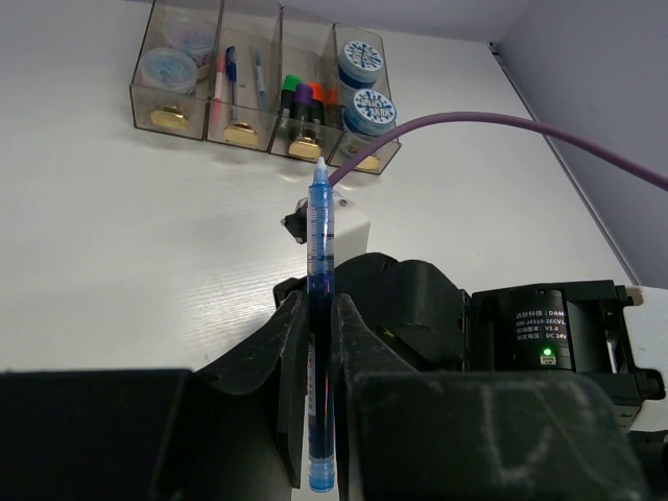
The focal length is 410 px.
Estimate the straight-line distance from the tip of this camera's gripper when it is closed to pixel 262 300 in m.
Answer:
0.29

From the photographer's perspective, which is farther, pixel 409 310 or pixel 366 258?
pixel 366 258

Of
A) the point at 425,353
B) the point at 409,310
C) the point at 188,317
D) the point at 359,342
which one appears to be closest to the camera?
the point at 359,342

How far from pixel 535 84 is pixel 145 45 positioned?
73.3 cm

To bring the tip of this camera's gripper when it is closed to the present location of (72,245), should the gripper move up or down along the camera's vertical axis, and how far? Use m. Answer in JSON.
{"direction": "up", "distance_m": 0.026}

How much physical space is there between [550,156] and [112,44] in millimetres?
723

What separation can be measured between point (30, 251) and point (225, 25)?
418 millimetres

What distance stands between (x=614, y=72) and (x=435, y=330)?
2.466ft

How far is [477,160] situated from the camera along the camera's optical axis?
0.66 meters

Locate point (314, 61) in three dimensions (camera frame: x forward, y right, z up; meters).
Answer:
(0.630, -0.035, 0.303)

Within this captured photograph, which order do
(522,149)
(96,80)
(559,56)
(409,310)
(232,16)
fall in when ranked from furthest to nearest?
(559,56) > (522,149) > (232,16) > (96,80) > (409,310)

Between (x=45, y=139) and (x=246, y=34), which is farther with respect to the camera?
(x=246, y=34)

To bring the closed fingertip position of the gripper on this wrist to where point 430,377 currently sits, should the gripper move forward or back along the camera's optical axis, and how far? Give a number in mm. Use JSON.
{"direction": "back", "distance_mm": 116}

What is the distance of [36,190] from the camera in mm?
399

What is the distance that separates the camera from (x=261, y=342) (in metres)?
0.10

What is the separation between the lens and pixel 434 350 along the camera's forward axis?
0.669ft

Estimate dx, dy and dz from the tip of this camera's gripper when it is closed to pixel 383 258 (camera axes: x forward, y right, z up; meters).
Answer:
(0.065, 0.030, 0.015)

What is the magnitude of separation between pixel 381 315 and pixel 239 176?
35.0 centimetres

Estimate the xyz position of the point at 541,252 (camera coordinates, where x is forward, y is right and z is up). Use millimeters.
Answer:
(617, 310, 7)

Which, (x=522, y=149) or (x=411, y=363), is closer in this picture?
(x=411, y=363)

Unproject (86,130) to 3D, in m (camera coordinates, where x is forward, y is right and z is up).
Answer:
(0.447, -0.278, 0.139)

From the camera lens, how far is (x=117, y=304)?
0.38 meters

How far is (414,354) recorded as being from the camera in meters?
0.21

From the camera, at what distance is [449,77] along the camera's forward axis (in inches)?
29.27

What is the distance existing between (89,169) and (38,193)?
5.3 cm

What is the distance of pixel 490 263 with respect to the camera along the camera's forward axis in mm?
570

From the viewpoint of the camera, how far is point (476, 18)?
79.9 centimetres
